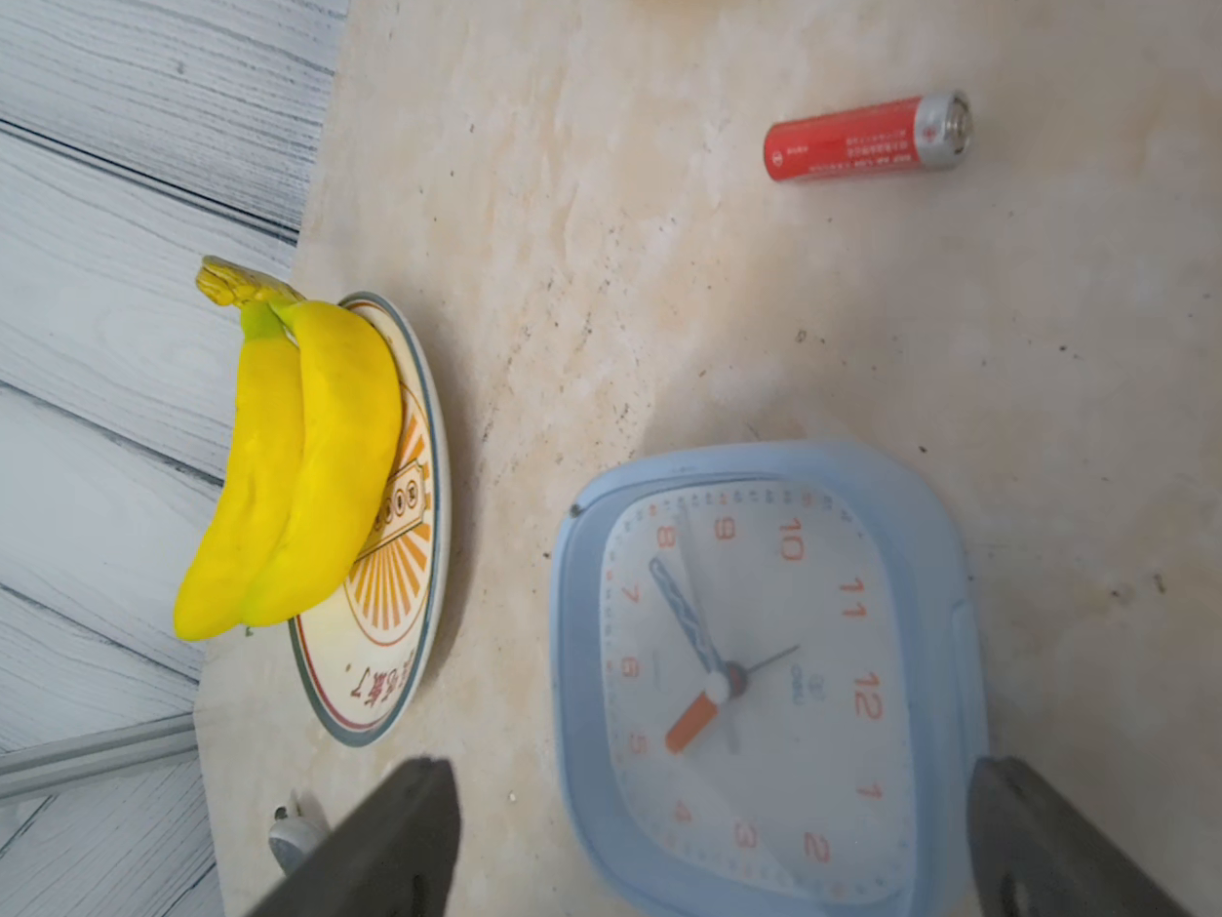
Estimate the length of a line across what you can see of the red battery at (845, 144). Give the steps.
Real size ≈ 4.4 cm
Edges: (764, 156), (970, 126)
Apparent size = √((970 − 764)² + (156 − 126)²) = 208 px
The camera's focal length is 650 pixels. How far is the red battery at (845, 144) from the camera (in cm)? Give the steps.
Distance = focal length × real size / apparent size = 650 × 4.4 / 208 = 13.8 cm
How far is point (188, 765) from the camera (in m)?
0.626
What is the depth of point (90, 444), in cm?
47.6
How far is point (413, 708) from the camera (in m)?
0.282
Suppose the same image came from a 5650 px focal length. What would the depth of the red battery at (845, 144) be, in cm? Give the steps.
Distance = focal length × real size / apparent size = 5650 × 4.4 / 208 = 119.5 cm
